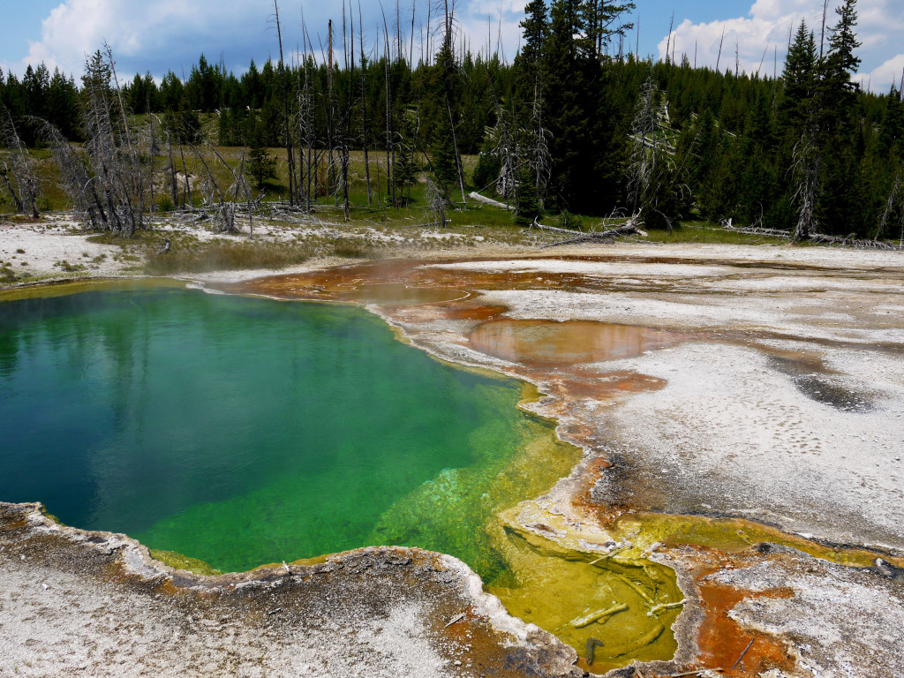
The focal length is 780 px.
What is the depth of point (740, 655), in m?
3.740
